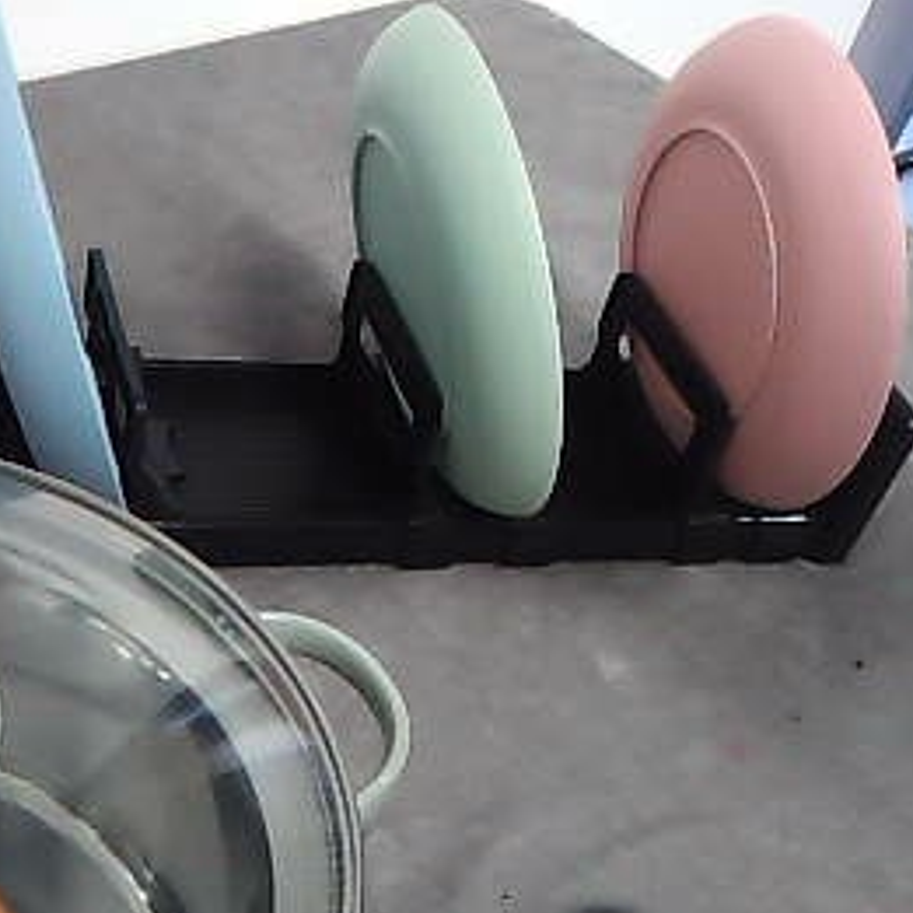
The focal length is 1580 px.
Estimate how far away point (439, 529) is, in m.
0.650
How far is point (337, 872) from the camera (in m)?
0.360
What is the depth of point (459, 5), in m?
1.133
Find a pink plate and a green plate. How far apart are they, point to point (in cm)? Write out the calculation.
Pink plate: at (767, 246), depth: about 60.4 cm
Green plate: at (459, 246), depth: about 55.8 cm
Offset across the image: about 12.2 cm
Depth offset = 60.4 - 55.8 = 4.6 cm
Straight-line distance = sqrt(offset across the image^2 + depth offset^2) = sqrt(12.2^2 + 4.6^2) = 13.0 cm
